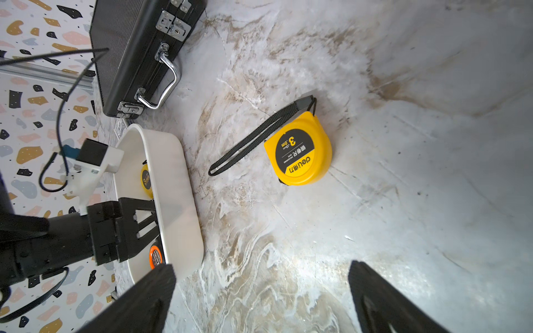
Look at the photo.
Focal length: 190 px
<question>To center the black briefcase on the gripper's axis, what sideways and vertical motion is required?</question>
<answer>16.5 centimetres to the left, then 12.9 centimetres up</answer>
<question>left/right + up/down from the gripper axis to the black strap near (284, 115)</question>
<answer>2.1 centimetres to the right, then 4.5 centimetres up</answer>
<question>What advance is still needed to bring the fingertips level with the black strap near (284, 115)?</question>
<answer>13.4 centimetres</answer>
